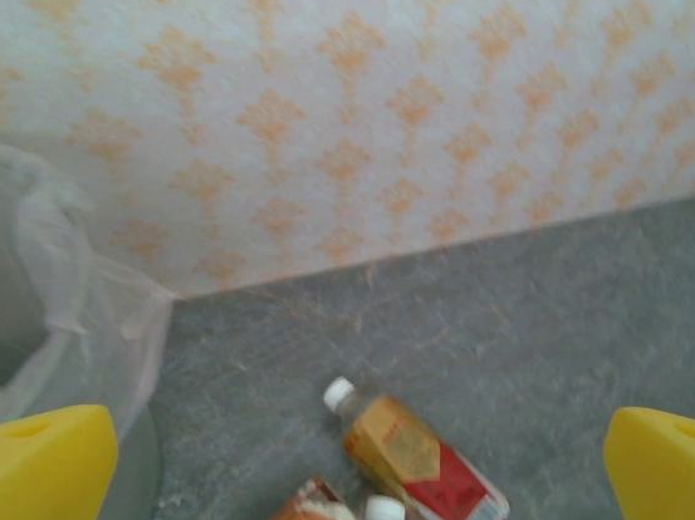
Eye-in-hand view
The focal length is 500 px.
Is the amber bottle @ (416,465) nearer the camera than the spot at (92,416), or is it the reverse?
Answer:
The spot at (92,416) is closer to the camera.
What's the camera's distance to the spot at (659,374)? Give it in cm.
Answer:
It's roughly 54.5 centimeters from the lens.
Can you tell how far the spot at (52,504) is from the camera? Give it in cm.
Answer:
It's about 7.8 centimeters away.
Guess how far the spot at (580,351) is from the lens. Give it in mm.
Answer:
561 millimeters from the camera.
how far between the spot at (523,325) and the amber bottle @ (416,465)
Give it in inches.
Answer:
Around 9.6 inches, point to point.
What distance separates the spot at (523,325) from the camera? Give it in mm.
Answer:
That's 579 millimeters.
